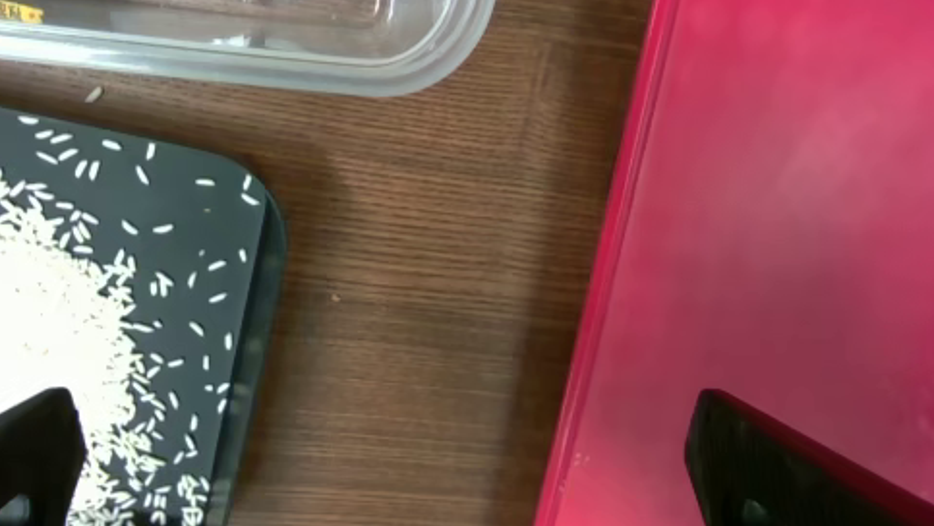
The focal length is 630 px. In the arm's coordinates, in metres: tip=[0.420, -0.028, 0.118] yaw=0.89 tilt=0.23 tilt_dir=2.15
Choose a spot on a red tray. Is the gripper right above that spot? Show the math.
Red tray: pixel (799, 287)
Where the gripper would land: (361, 211)
Offset right in the image: about 0.169 m
Offset up in the image: about -0.033 m
Image right, in the arm's axes = (cos(yaw), sin(yaw)) = (cos(0.89), sin(0.89)) = (0.629, 0.777)
Image up, in the arm's axes = (-sin(yaw), cos(yaw)) = (-0.777, 0.629)
Move = offset right * image right + offset up * image up = 0.169 * (0.629, 0.777) + (-0.033) * (-0.777, 0.629) = (0.132, 0.111) m
Target = tip + move = (0.420, -0.028) + (0.132, 0.111) = (0.552, 0.083) m
Distance to move = sqrt(0.132^2 + 0.111^2) = 0.172 m
Lined up (within 0.02 m)? 0.172 >= 0.02, so no
